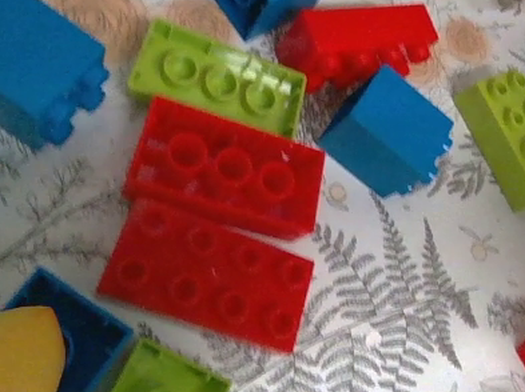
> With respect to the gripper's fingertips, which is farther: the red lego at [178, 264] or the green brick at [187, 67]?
The green brick.
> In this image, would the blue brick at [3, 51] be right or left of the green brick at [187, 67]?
Left.
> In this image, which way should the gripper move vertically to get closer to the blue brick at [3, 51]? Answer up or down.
Up.
